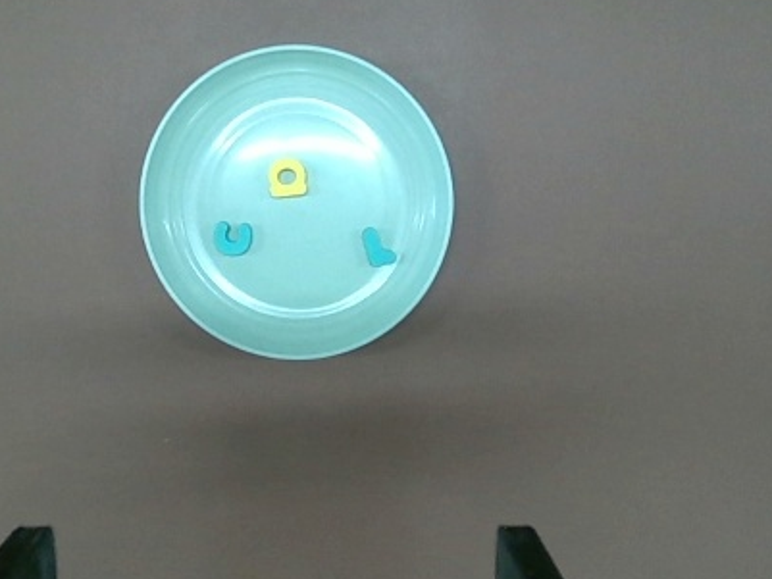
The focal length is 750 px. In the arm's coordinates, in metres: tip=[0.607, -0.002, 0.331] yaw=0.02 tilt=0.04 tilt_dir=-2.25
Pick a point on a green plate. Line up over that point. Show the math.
Green plate: at (283, 314)
Spot straight below the gripper: (324, 294)
Error right in the picture ≈ -0.026 m
Error up in the picture ≈ -0.012 m
Picture right, in the arm's axes = (cos(yaw), sin(yaw)) = (cos(0.02), sin(0.02)) = (1.000, 0.020)
Picture up, in the arm's axes = (-sin(yaw), cos(yaw)) = (-0.020, 1.000)
Move = error right · picture right + error up · picture up = -0.026 · (1.000, 0.020) + (-0.012) · (-0.020, 1.000) = (-0.026, -0.013) m
Goal = tip + move = (0.607, -0.002) + (-0.026, -0.013) = (0.581, -0.015) m
Distance to move = √((-0.026)² + (-0.013)²) = 0.029 m
Already lined up (within 0.02 m)? 0.029 ≥ 0.02, so no
